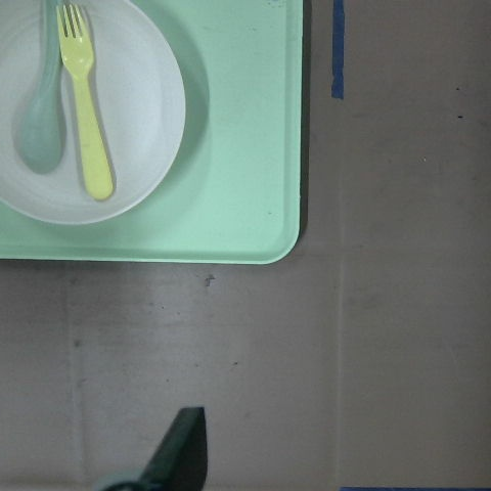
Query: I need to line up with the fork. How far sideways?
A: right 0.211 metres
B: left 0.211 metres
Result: B
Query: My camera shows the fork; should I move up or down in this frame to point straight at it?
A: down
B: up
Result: B
